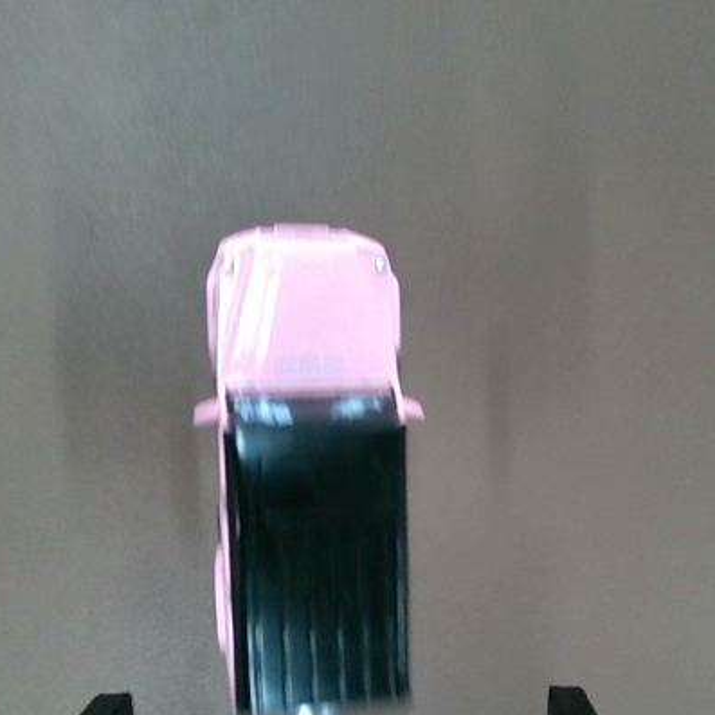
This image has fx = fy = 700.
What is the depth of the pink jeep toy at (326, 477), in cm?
13.7
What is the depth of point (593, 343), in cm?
20.6
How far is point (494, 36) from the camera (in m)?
0.194
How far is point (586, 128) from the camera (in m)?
0.200
